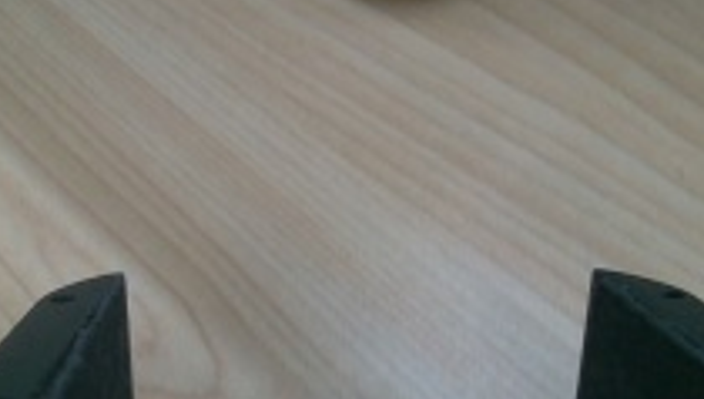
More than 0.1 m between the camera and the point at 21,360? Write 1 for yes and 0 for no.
0
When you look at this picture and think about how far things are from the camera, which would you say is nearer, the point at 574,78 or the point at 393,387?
the point at 393,387
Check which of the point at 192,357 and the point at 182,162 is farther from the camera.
the point at 182,162
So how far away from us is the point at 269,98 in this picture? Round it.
0.16 m
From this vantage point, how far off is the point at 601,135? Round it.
0.17 m
